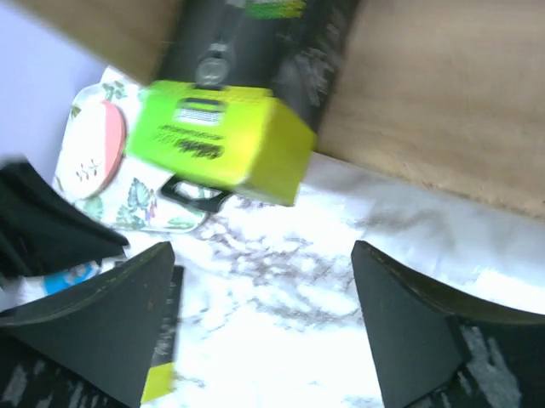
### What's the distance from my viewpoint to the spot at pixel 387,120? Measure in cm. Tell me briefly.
Maybe 18.3cm.

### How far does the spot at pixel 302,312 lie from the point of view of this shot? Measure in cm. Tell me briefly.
Maybe 40.6cm.

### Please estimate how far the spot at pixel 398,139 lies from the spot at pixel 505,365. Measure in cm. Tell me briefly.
Roughly 14.2cm.

